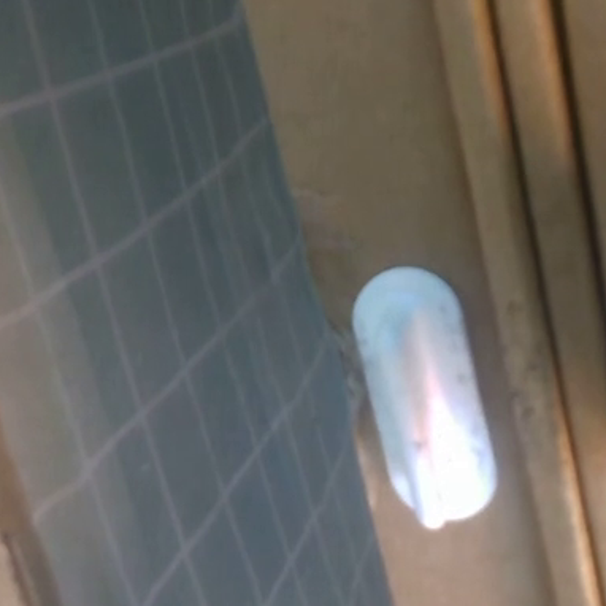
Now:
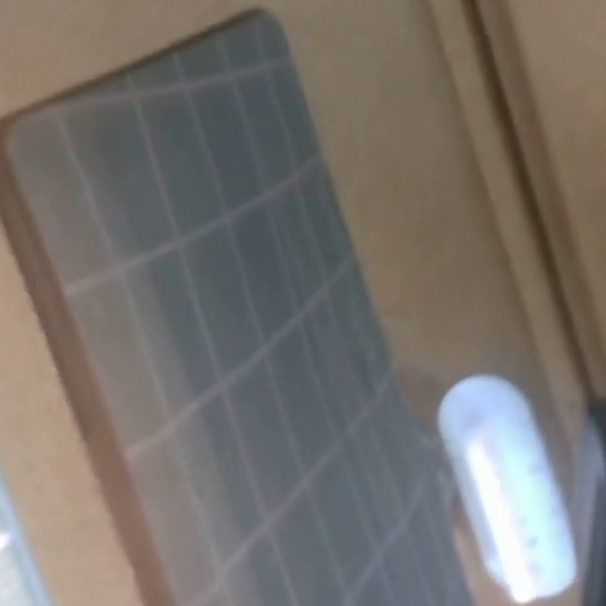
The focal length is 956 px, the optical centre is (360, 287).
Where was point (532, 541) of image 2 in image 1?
[447, 459]
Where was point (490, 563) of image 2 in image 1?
[397, 482]
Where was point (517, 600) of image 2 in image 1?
[424, 524]
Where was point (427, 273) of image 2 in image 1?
[353, 141]
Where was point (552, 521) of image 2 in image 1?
[473, 438]
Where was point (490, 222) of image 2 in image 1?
[435, 83]
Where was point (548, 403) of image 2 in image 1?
[481, 305]
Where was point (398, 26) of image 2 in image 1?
out of view
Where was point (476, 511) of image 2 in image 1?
[388, 423]
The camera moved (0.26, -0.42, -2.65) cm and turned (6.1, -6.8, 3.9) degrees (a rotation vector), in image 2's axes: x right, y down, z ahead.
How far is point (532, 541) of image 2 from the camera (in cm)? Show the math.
In image 1: (447, 459)
Lens distortion: small
Corrected for the turn = (447, 459) rotated by (-6.1, 6.8, -3.9) degrees = (583, 560)
Parallax in x = 583 - 532 = 51 px
Pixels from centre = 583 - 360 = 223 px
Depth = (focal length · move right - pixels from centre · move ahead) / parallax = (956 · 0.26 - 223 · (-2.65)) / 51 = (248.56 - (-590.95)) / 51 = 839.51 / 51 = 16.5 cm
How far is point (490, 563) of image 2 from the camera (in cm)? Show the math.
In image 1: (397, 482)
Lens distortion: small
Corrected for the turn = (397, 482) rotated by (-6.1, 6.8, -3.9) degrees = (532, 587)
Parallax in x = 532 - 490 = 42 px
Pixels from centre = 532 - 360 = 172 px
Depth = (focal length · move right - pixels from centre · move ahead) / parallax = (956 · 0.26 - 172 · (-2.65)) / 42 = (248.56 - (-455.8)) / 42 = 704.36 / 42 = 16.8 cm
